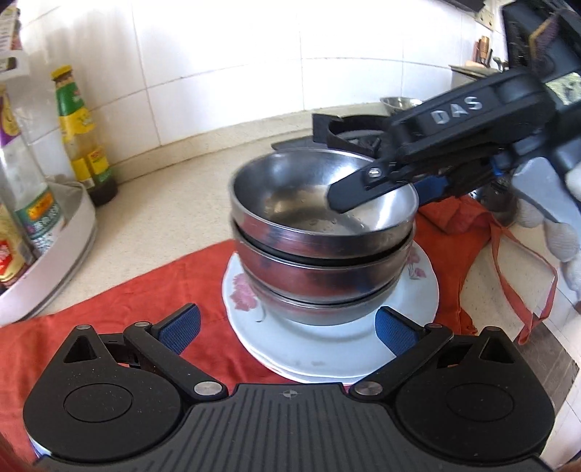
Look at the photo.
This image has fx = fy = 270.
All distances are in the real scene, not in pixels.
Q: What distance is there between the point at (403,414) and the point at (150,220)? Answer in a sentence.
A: The 3D distance between the point at (403,414) and the point at (150,220) comes to 44.2 cm.
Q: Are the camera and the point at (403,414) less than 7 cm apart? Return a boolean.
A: true
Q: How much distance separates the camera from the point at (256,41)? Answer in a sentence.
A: The picture puts the point at (256,41) at a depth of 47.3 cm.
